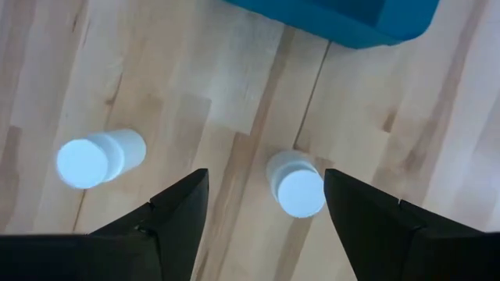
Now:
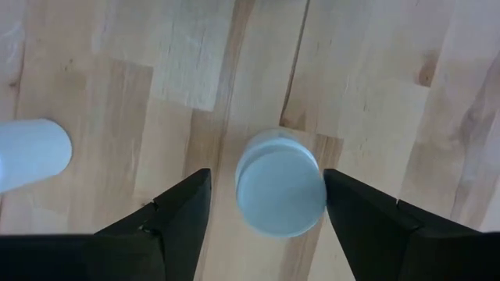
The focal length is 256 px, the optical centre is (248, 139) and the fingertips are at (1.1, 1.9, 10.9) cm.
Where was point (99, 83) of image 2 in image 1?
[172, 107]
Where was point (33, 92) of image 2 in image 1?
[123, 109]
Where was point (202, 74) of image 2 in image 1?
[245, 109]
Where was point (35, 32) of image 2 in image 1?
[131, 67]
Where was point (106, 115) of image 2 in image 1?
[174, 130]
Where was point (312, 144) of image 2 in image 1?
[314, 162]
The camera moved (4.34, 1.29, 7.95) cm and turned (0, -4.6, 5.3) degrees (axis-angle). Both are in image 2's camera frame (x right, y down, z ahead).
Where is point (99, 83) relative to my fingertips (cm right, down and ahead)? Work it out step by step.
Match in image 1: (172, 107)
Lens distortion: small
With the camera's turn undone = (172, 107) rotated by (0, 4.6, -5.3) degrees = (191, 114)
Disparity in x = 191 - 99 = 92 px
Pixels from centre = 191 - 248 = -57 px
Depth = (focal length * move right - pixels from centre * move ahead) / disparity = (256 * 4.34 - (-57) * 7.95) / 92 = (1111.04 - (-453.15)) / 92 = 1564.19 / 92 = 17.0 cm
Right of the camera = (x - centre x) * depth / focal length = (99 - 248) * 17.0 / 256 = -9.9 cm
Down from the camera = (y - centre y) * depth / focal length = (83 - 139) * 17.0 / 256 = -3.7 cm
From the fingertips = (right, down, depth) - fingertips = (-9.9, -3.7, 17.0) - (1.1, 1.9, 10.9) = (-11.0, -5.6, 6.1) cm
Would closing now pinch that exact spot? no
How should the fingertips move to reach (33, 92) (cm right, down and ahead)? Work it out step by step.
Match in image 1: (123, 109)
Lens distortion: small
With the camera's turn undone = (123, 109) rotated by (0, 4.6, -5.3) degrees = (145, 120)
Disparity in x = 145 - 33 = 112 px
Pixels from centre = 145 - 248 = -103 px
Depth = (focal length * move right - pixels from centre * move ahead) / disparity = (256 * 4.34 - (-103) * 7.95) / 112 = (1111.04 - (-818.85)) / 112 = 1929.89 / 112 = 17.2 cm
Right of the camera: about -14.7 cm
Down from the camera: about -3.2 cm
From the fingertips = (right, down, depth) - fingertips = (-14.7, -3.2, 17.2) - (1.1, 1.9, 10.9) = (-15.8, -5.1, 6.3) cm
Would closing now pinch that exact spot? no
